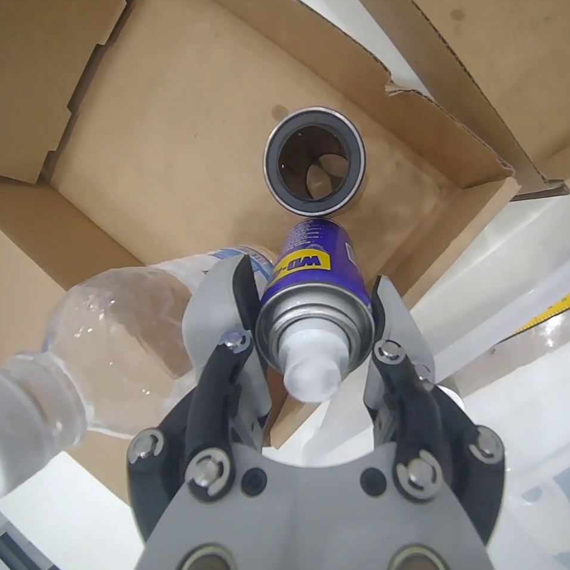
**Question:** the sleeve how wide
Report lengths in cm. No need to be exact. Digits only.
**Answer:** 5

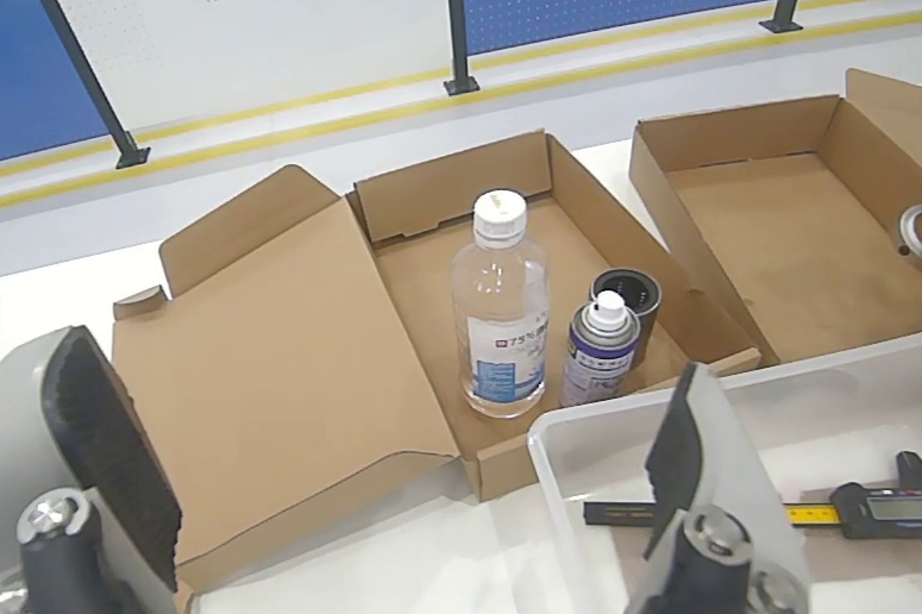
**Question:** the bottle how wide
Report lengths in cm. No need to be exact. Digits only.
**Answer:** 6

